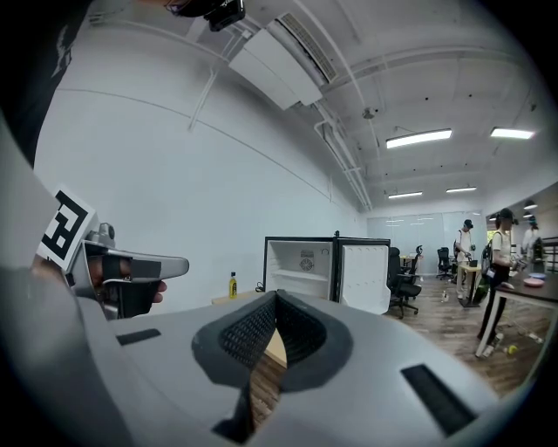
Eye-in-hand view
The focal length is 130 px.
range offset pixel <239, 259> behind pixel <195, 189> (cm) = 21.4
distance from pixel <376, 141> to pixel <293, 196> (cm) = 187.7
straight-line distance pixel <195, 189> to pixel <190, 169> (cm) = 14.3
pixel <323, 126> depth (from camera) (cm) = 155.2
camera depth of pixel <372, 278> (cm) = 55.8
sensor-to-pixel <293, 196> distance (cm) = 156.9
further back: pixel <190, 169> or pixel <376, 141> = pixel <376, 141>
true distance pixel <323, 126> to pixel <372, 278> (cm) = 193.4
